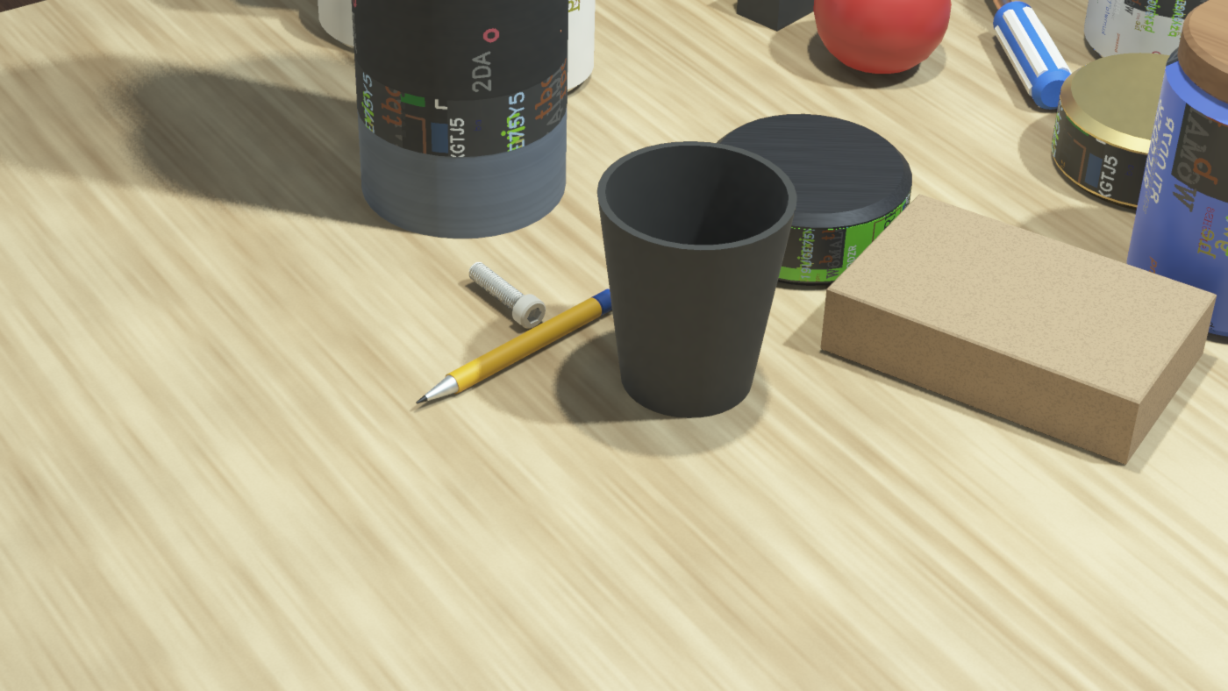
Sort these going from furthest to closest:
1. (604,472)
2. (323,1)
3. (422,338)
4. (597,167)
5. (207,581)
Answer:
(323,1)
(597,167)
(422,338)
(604,472)
(207,581)

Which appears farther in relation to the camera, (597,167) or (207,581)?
(597,167)

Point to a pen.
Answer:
(521, 346)

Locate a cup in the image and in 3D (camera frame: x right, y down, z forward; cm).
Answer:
[692,291], at (2.8, -1.9, 76.5)

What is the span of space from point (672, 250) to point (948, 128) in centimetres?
27.2

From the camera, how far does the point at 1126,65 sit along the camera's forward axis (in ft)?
3.153

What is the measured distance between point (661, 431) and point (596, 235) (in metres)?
0.131

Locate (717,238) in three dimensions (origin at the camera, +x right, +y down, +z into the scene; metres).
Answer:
(0.039, -0.040, 0.823)

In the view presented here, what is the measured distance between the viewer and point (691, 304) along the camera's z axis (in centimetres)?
76.9

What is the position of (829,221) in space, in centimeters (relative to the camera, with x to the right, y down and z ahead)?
(8.5, -4.9, 85.9)

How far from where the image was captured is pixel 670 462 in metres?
0.789

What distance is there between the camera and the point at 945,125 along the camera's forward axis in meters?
0.984

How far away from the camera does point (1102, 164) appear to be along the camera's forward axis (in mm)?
924

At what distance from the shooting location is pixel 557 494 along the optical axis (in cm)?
77.3

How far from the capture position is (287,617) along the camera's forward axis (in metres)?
0.720

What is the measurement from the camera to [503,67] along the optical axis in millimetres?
858

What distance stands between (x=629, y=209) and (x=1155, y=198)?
21.1 centimetres

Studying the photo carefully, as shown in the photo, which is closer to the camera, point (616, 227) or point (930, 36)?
point (616, 227)

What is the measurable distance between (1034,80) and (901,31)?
65mm
